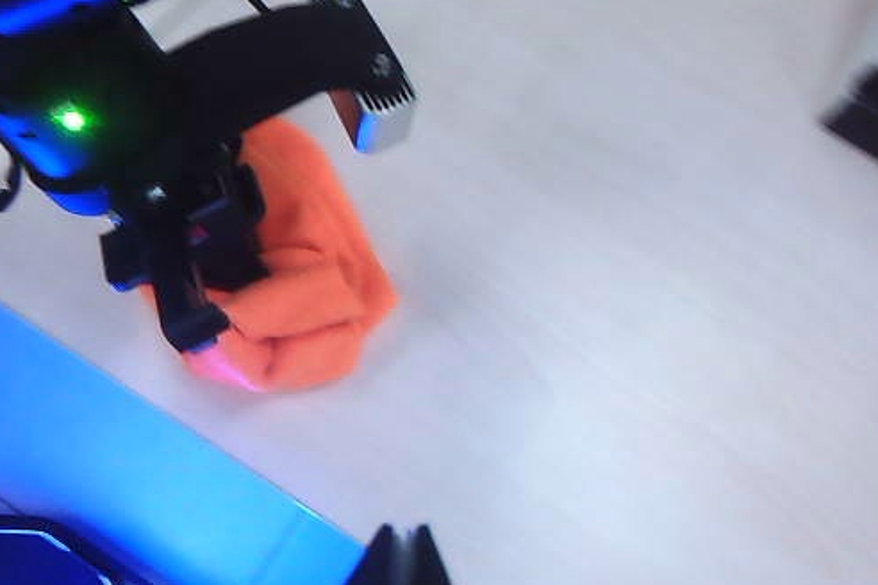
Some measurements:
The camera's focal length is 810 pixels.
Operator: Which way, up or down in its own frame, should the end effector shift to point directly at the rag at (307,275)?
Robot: down
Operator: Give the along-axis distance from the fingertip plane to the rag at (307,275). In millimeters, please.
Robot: 206
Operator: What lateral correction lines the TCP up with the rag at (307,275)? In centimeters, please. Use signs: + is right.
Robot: -6.5
